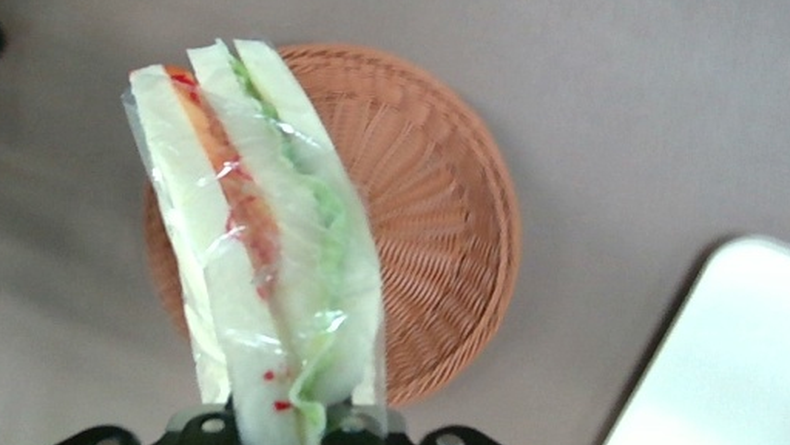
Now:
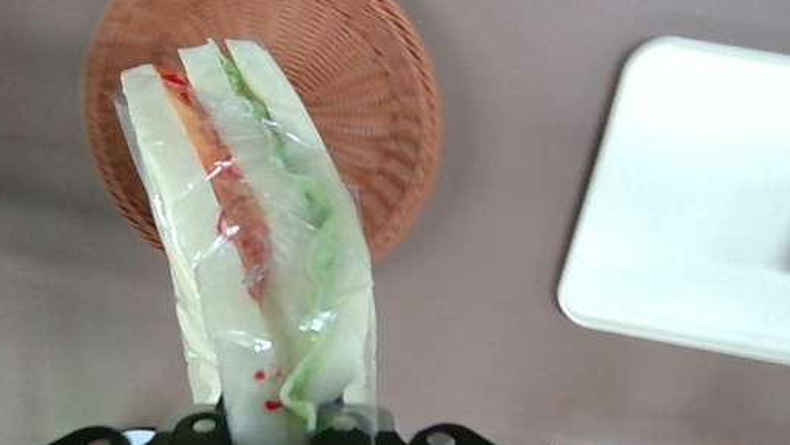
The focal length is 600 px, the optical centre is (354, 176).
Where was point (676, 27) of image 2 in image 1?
[772, 228]
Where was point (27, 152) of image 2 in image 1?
[70, 202]
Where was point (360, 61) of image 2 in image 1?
[441, 192]
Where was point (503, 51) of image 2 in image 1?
[588, 214]
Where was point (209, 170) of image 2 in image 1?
moved
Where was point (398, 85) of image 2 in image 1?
[475, 225]
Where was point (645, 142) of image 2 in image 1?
[715, 337]
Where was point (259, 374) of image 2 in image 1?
moved
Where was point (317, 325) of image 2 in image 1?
moved
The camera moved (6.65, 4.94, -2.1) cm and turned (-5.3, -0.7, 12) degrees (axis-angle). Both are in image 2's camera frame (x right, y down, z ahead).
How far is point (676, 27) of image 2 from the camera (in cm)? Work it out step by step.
Same point in image 1: (772, 228)
Lens distortion: small
Corrected for the turn = (772, 228) rotated by (5.3, 0.7, -12) degrees = (780, 83)
Parallax in x = 780 - 676 = 104 px
Pixels from centre = 780 - 354 = 426 px
Depth = (focal length * move right - pixels from centre * move ahead) / parallax = (600 * 6.65 - 426 * (-2.1)) / 104 = (3990 - (-894.6)) / 104 = 4884.6 / 104 = 47.0 cm
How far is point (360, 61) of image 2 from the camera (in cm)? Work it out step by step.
Same point in image 1: (441, 192)
Lens distortion: small
Corrected for the turn = (441, 192) rotated by (5.3, 0.7, -12) degrees = (444, 117)
Parallax in x = 444 - 360 = 84 px
Pixels from centre = 444 - 354 = 90 px
Depth = (focal length * move right - pixels from centre * move ahead) / parallax = (600 * 6.65 - 90 * (-2.1)) / 84 = (3990 - (-189)) / 84 = 4179 / 84 = 49.8 cm
